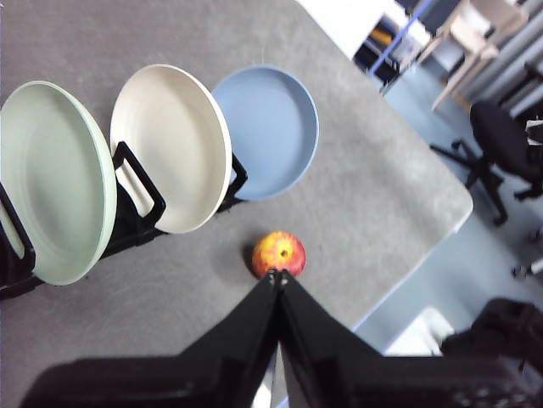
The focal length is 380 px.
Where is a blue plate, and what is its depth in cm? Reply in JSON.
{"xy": [271, 127], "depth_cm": 56.1}
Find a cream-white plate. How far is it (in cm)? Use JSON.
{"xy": [174, 144], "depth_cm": 46.3}
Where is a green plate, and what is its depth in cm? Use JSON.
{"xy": [51, 178], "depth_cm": 40.4}
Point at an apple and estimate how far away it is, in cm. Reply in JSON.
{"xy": [279, 253], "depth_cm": 51.1}
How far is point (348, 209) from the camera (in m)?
0.71
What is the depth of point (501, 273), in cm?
218.4
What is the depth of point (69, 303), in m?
0.43
